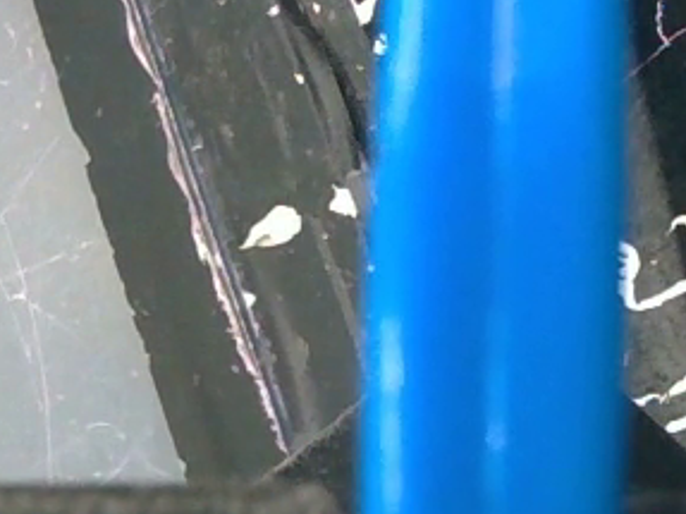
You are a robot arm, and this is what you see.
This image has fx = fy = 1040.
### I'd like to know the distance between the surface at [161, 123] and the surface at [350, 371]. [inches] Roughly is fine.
5

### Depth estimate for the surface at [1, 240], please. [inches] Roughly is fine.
19

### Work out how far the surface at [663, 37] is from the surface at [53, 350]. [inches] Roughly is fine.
12

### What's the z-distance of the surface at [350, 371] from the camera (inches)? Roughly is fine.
14

